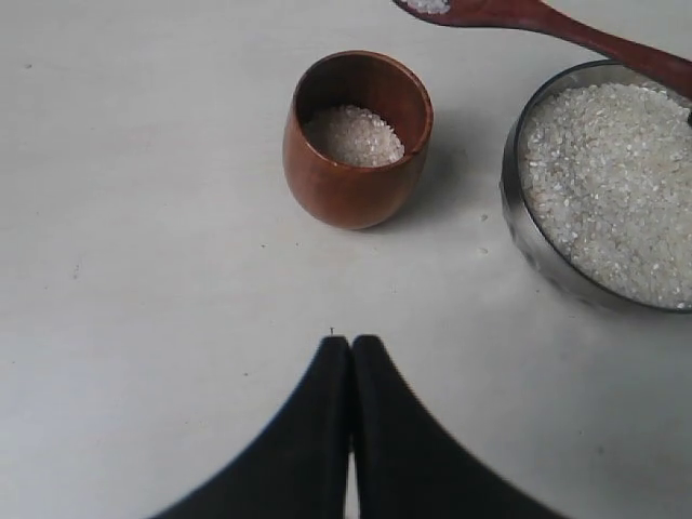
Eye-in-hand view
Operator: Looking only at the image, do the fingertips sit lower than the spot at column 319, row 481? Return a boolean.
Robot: False
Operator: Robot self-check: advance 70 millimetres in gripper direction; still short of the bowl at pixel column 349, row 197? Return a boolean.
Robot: True
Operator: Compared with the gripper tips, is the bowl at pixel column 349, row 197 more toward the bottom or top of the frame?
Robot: Top
